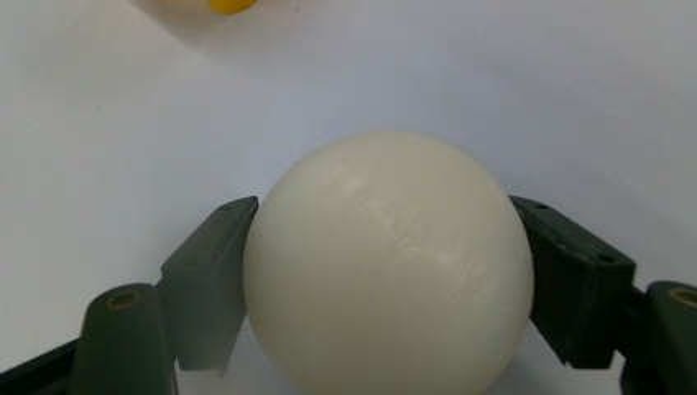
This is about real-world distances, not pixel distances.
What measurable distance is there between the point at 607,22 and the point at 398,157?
140 millimetres

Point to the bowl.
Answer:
(229,5)

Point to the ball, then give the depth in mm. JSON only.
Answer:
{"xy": [387, 267], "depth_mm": 65}

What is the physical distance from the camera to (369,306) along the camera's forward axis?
0.065 meters

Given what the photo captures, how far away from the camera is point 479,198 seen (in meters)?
0.073

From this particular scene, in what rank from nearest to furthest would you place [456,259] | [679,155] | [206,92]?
[456,259] < [679,155] < [206,92]

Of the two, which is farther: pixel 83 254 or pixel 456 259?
pixel 83 254

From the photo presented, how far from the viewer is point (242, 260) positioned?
8.1cm

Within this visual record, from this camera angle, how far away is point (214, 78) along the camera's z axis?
0.163 metres

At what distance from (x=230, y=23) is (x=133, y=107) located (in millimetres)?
61

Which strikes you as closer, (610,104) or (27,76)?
(610,104)

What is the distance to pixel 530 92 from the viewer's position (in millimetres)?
142

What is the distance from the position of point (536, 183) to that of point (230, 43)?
0.147 meters

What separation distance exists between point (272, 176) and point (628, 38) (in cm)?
15.6

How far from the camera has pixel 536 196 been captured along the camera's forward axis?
129 millimetres

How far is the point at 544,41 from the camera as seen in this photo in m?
0.149

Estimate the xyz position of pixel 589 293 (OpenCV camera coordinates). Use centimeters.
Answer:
(4.5, 1.8, 6.6)

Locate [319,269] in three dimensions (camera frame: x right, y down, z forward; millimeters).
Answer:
(-5, 14, 67)

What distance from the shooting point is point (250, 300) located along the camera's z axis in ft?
0.254
